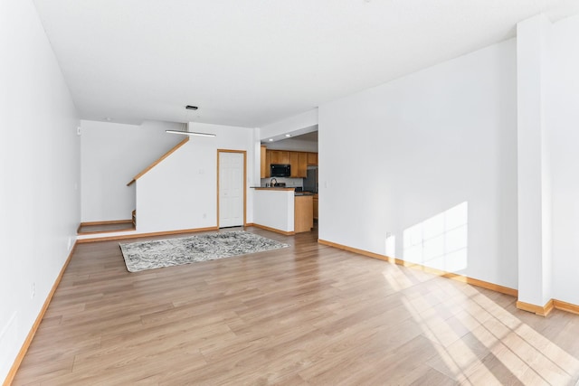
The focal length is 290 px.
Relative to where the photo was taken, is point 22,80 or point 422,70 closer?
point 22,80

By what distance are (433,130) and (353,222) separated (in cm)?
189

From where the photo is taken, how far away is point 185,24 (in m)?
2.70

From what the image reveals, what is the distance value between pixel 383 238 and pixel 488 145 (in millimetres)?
1838

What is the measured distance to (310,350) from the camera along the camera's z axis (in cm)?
205

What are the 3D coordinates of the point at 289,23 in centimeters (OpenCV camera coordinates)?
(0, -157, 268)

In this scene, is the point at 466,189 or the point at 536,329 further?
the point at 466,189

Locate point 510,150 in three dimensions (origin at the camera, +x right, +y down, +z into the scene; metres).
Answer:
(2.28, -0.44, 3.00)

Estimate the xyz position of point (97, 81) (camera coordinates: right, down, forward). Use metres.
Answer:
(-2.78, -1.61, 4.20)

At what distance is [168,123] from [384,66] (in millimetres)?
6215

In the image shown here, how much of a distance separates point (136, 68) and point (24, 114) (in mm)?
1807

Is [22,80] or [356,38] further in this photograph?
[356,38]

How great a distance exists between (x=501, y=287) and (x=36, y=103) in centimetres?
483

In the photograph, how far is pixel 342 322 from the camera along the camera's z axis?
2.45 meters

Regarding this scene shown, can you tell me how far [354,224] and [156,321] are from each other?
3267 mm

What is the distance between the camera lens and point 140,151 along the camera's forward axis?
7684 mm

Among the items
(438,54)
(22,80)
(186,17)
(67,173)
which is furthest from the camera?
(67,173)

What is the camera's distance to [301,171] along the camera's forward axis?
31.5 ft

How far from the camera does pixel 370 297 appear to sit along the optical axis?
2.97 m

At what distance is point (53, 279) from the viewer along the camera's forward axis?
3.19m

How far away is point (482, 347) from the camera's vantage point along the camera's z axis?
6.81 ft

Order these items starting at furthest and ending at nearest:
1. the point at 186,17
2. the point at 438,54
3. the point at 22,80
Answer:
the point at 438,54
the point at 186,17
the point at 22,80

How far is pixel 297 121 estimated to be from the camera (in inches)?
247
